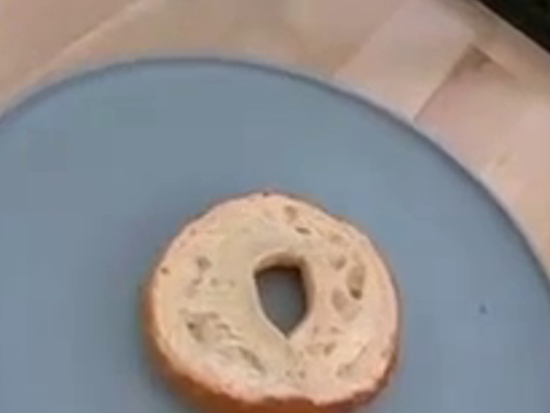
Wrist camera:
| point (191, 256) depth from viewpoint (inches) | 13.1 |
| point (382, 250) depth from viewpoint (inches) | 15.3 |
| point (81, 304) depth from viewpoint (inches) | 12.8 |
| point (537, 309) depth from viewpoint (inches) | 15.3 |
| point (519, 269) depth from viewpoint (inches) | 15.8 |
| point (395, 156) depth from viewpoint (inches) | 16.6 |
